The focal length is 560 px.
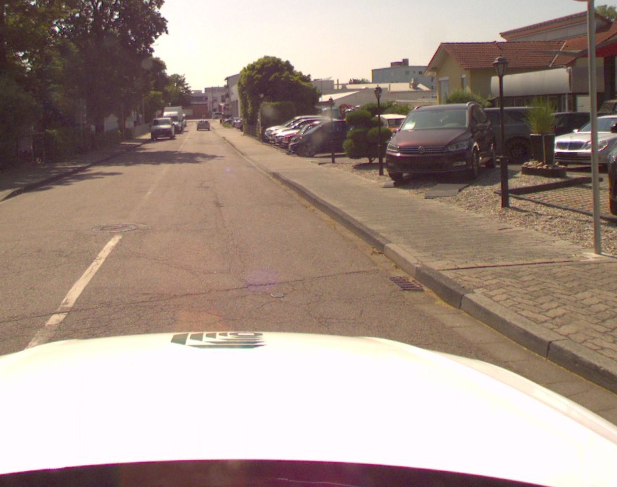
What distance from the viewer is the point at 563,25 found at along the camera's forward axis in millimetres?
46692

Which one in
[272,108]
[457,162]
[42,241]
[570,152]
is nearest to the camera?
[42,241]

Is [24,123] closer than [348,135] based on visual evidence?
No

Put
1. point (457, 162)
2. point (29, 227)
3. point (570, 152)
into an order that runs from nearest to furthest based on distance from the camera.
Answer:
point (29, 227), point (457, 162), point (570, 152)

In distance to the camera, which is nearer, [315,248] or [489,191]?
[315,248]

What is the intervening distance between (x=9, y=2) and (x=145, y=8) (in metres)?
11.7

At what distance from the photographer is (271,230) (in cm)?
804

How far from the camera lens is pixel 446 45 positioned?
1716 inches

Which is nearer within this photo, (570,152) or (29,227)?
(29,227)

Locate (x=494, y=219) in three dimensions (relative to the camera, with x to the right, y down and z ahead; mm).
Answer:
(2513, -387, 8563)

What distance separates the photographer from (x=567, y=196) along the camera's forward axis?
1063cm

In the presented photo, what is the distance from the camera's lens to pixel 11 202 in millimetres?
10913

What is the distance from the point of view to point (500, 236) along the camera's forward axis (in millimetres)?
7419

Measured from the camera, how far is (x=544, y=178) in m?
12.3

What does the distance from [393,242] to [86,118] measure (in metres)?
25.4

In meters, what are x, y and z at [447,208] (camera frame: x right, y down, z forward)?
(2.13, -0.61, 9.62)

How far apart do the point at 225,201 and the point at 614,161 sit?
634 centimetres

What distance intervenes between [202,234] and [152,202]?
355 cm

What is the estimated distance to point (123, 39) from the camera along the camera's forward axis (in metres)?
29.0

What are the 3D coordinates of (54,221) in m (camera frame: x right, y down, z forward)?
(-4.06, -0.29, 8.57)

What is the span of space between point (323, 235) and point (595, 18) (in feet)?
145

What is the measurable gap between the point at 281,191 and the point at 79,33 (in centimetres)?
2151

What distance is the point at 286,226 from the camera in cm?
849
